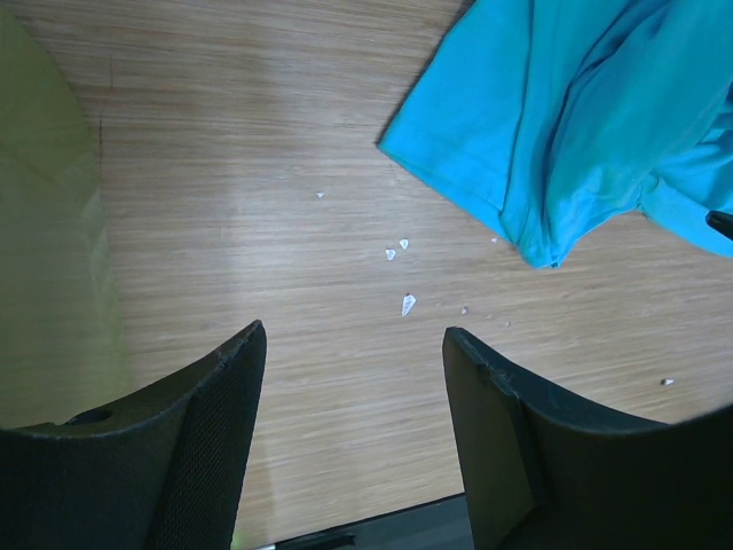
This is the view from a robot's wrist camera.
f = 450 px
Q: Which of the two, the tiny white scrap @ (408, 300) or the turquoise t-shirt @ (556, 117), is closer to the fingers of the gripper?
A: The tiny white scrap
